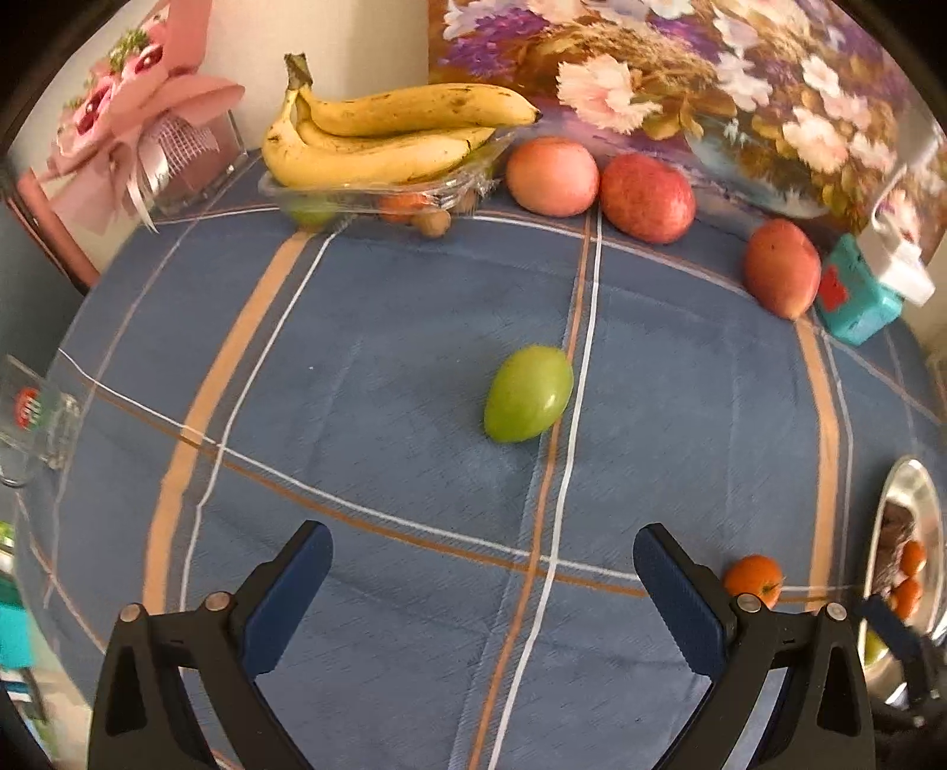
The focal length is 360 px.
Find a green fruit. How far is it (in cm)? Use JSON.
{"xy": [531, 388], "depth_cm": 15.8}
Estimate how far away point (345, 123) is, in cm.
18.9
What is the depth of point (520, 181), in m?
0.22
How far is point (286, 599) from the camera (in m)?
0.07
